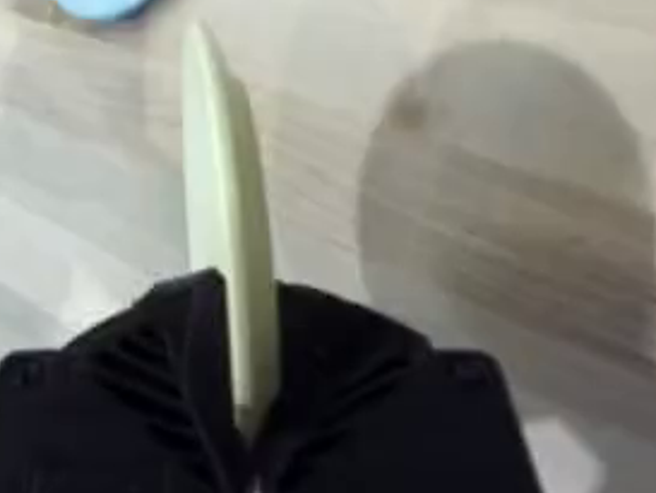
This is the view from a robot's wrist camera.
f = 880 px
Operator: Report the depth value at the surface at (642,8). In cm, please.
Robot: 24.7 cm
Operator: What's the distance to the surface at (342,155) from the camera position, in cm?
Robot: 31.1 cm
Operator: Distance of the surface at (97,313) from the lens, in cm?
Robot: 40.1 cm
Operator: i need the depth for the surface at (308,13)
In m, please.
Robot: 0.313 m
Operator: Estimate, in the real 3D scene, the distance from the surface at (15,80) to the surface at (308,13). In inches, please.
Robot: 7.3 in
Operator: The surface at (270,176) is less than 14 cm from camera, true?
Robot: No
